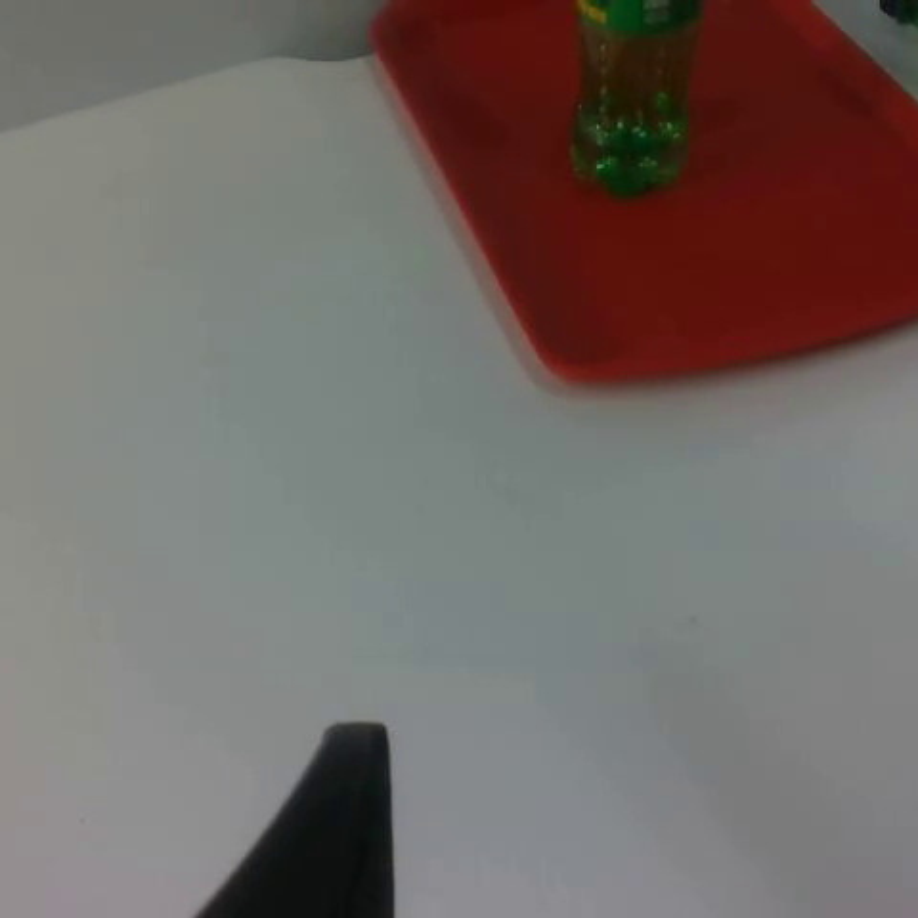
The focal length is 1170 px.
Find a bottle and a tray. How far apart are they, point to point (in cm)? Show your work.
Bottle: at (635, 43), depth ≈ 55.6 cm
Tray: at (827, 218), depth ≈ 60.2 cm
Offset in the image plane ≈ 12.8 cm
Depth offset = 60.2 − 55.6 = 4.6 cm
Distance = √(offset in the image plane² + depth offset²) = √(12.8² + 4.6²) = 13.6 cm
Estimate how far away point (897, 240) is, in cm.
58.9
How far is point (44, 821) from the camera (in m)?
0.424
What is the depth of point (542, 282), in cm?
58.6
